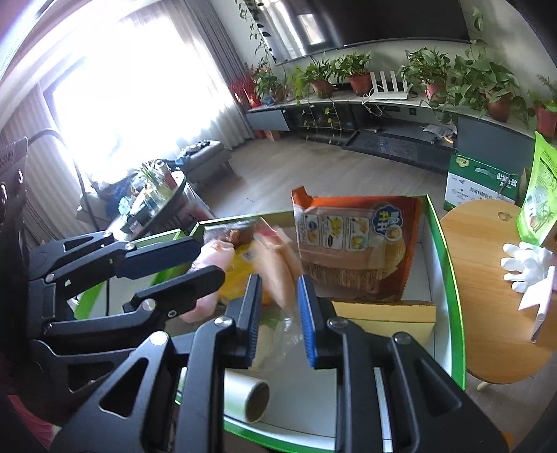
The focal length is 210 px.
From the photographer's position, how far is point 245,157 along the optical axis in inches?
81.69

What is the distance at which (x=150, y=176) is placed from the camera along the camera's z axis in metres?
0.872

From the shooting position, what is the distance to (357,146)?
1166 millimetres

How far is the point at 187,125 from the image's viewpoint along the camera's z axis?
2.060 m

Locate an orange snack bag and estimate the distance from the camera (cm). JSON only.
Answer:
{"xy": [355, 240], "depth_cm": 16.0}

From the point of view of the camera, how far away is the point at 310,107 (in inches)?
54.31

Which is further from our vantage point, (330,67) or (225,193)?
(225,193)

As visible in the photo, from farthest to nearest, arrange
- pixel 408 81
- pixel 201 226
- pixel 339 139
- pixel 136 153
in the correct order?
pixel 136 153 > pixel 339 139 > pixel 408 81 > pixel 201 226

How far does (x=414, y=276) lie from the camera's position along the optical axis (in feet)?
0.590

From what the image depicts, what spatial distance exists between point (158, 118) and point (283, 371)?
2.550 m

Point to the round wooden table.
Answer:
(487, 307)

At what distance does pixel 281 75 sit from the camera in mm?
1606

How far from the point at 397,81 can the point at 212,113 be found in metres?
1.962

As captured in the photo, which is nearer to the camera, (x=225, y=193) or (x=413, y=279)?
(x=413, y=279)

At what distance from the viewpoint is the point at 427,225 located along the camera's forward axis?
0.169 meters

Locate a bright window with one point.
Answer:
(132,83)

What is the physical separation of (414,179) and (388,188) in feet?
0.568

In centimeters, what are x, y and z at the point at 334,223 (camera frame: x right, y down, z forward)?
(4.3, -0.3, 16.5)

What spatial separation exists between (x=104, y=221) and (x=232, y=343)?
185.3cm

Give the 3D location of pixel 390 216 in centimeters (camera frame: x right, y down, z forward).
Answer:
(8.2, -0.8, 14.4)
